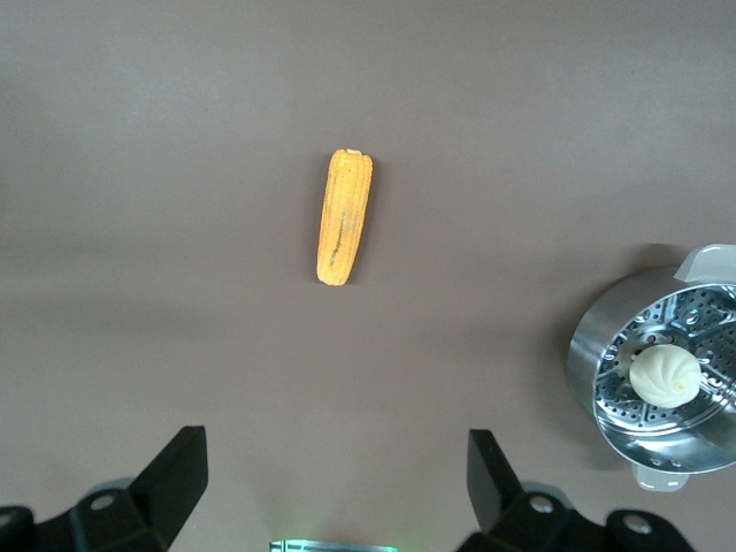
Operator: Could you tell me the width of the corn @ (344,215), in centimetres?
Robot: 4.8
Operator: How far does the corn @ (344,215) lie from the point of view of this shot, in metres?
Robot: 0.492
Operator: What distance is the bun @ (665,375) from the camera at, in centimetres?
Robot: 53.3
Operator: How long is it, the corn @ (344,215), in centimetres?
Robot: 15.2
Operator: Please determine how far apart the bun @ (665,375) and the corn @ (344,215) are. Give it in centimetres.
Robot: 43.0
